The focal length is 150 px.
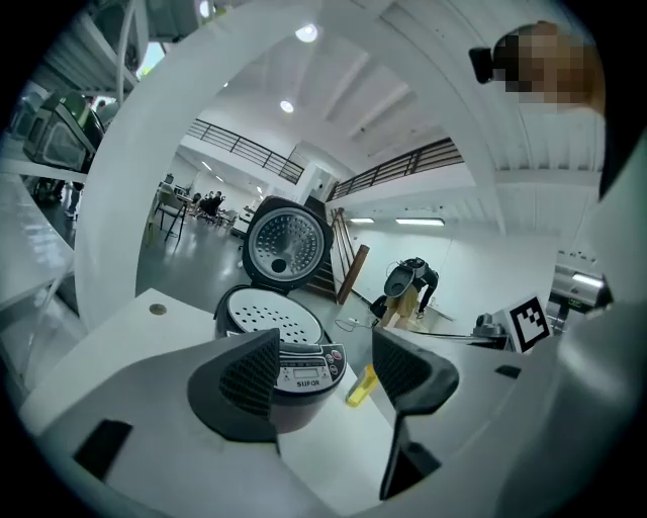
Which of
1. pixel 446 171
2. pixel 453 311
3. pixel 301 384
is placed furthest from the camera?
pixel 453 311

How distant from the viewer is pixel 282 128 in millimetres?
4577

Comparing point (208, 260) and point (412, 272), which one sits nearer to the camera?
point (412, 272)

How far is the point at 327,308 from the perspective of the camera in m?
2.526

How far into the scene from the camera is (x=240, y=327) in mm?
239

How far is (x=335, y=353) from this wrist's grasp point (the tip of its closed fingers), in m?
0.190

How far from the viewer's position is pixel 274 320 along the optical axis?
37.9 centimetres

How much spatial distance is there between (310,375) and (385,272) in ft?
12.649

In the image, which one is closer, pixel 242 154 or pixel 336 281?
pixel 336 281

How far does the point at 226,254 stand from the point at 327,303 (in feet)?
7.007

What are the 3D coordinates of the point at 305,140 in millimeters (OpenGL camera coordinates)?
(-830, 4497, -4966)

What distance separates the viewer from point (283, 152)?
16.422ft

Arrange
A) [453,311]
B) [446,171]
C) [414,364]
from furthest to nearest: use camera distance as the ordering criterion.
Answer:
[453,311] > [446,171] > [414,364]

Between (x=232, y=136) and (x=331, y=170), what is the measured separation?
4.117 m

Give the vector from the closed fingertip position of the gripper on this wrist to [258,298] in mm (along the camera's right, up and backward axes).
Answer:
(-207, -67, -298)

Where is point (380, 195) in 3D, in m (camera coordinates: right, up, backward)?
(1.191, 1.380, -3.177)

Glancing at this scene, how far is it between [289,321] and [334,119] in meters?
6.556

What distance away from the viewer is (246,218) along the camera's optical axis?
4.424 m

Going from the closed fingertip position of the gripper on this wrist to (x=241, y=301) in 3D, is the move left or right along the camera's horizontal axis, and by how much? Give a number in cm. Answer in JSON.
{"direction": "left", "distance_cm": 22.9}

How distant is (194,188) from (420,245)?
23.493ft

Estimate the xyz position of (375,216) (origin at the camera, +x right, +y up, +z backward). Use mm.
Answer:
(1499, 1286, -4539)

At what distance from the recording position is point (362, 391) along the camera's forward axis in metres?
0.341

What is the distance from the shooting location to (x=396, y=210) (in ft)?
12.075

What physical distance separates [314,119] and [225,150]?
3.436 metres

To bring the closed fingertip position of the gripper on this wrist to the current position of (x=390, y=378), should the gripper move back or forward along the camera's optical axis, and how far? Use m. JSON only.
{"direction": "back", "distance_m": 0.044}

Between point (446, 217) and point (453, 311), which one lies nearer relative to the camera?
point (453, 311)

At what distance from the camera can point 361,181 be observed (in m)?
4.378
